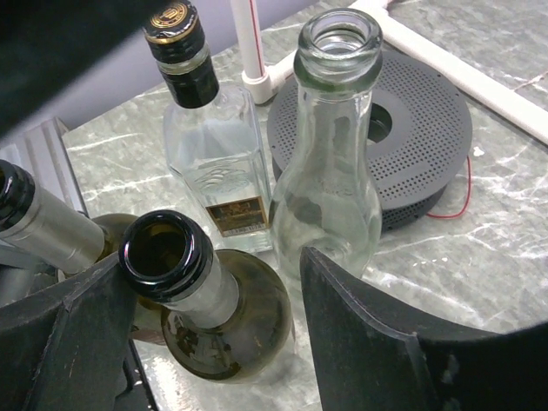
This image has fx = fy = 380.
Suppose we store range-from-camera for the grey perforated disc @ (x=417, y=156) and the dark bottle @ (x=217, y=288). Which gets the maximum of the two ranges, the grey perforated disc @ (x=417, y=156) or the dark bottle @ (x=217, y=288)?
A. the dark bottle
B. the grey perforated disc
B
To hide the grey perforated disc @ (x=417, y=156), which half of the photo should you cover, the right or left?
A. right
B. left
A
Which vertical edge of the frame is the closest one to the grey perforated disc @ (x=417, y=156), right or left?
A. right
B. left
A
